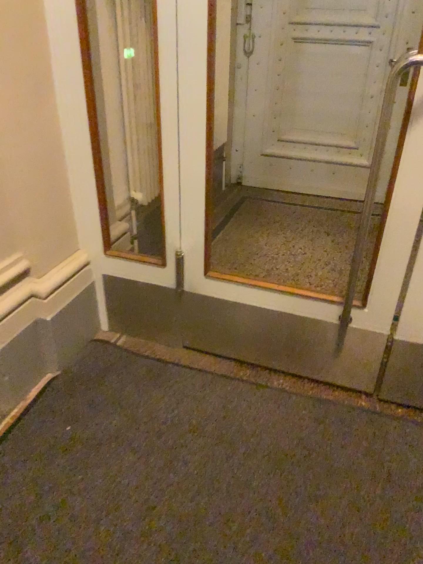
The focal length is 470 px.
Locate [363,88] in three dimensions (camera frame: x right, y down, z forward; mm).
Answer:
(1113, -1366, 3412)

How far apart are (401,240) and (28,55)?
4.49ft

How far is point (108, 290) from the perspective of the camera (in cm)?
211

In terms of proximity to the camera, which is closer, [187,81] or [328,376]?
[187,81]

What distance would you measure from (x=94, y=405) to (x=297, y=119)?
2807 millimetres

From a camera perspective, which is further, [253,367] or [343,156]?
[343,156]

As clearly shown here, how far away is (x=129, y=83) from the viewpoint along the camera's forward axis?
2.28 m

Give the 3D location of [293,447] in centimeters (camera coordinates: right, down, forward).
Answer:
(30, 62, 169)

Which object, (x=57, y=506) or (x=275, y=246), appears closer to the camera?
(x=57, y=506)

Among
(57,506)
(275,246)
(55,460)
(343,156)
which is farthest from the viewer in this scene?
(343,156)

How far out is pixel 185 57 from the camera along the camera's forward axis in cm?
150

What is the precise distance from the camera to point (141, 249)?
281cm

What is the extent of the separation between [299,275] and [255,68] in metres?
1.79

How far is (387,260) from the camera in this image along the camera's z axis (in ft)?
5.15

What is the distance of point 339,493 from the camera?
1528mm

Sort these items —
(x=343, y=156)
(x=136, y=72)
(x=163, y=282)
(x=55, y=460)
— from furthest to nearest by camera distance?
(x=343, y=156), (x=136, y=72), (x=163, y=282), (x=55, y=460)

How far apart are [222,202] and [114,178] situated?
4.80 feet

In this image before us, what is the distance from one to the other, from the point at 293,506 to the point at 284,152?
117 inches

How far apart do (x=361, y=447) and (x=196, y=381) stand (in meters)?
0.68

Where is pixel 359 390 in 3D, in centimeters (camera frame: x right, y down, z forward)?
(59, 46, 188)

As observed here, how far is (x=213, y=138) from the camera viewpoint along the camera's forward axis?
3701 millimetres

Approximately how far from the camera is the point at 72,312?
2.01 m

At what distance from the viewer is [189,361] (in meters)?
2.07
